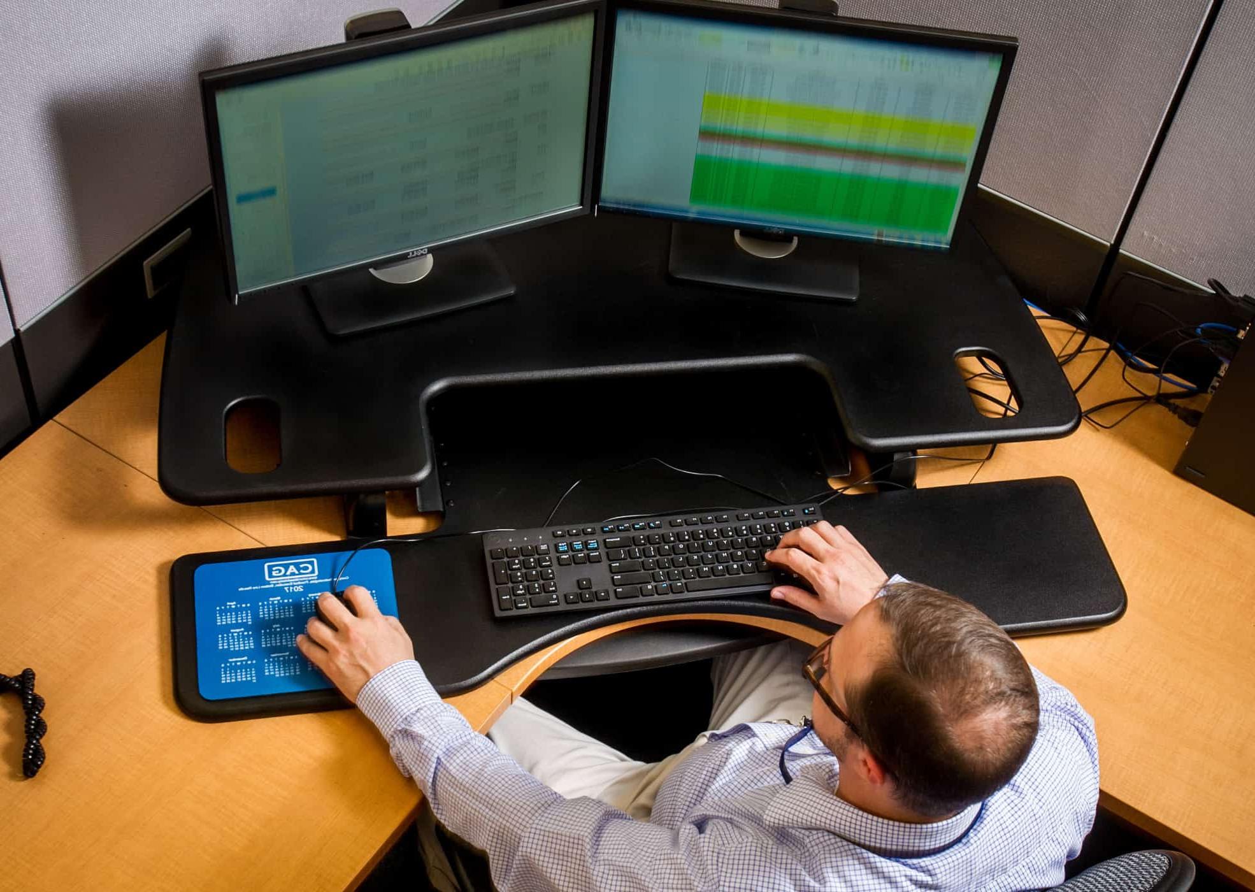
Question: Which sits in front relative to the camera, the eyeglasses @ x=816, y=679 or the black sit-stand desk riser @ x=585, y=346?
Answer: the eyeglasses

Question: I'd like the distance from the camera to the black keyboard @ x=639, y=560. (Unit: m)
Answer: approx. 2.302 m

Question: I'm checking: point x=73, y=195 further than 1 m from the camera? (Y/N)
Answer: Y

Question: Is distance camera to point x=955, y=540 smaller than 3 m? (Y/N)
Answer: Y

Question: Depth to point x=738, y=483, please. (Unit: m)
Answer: approx. 2.439 m

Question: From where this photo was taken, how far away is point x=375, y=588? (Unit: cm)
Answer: approx. 224.7 cm

